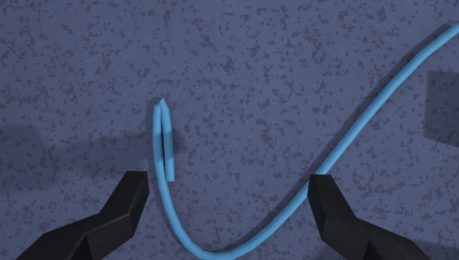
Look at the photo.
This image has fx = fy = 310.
From the hand camera, give the spot at pixel (229, 227)'s vertical offset from the gripper centerline.
0.060m down
How much up or down, in gripper terms, separates the jaws' aim from the spot at pixel (424, 72)?
0.027m up
can u tell if the spot at pixel (42, 135) is left or right of gripper
Left
Left of the end effector or right of it, where's the spot at pixel (424, 72)?
Right
